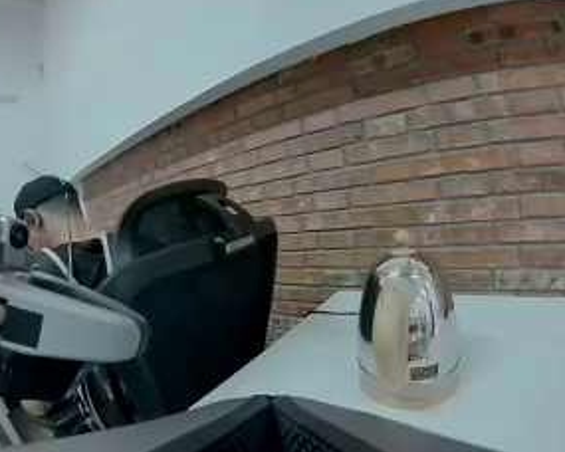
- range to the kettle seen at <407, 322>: 35.6 centimeters
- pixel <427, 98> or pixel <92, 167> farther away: pixel <92, 167>
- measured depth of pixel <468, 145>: 65.7 centimeters
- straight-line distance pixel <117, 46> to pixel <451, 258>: 159.7 centimeters
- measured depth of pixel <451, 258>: 71.5 centimeters
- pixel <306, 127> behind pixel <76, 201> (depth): 15.7 centimeters
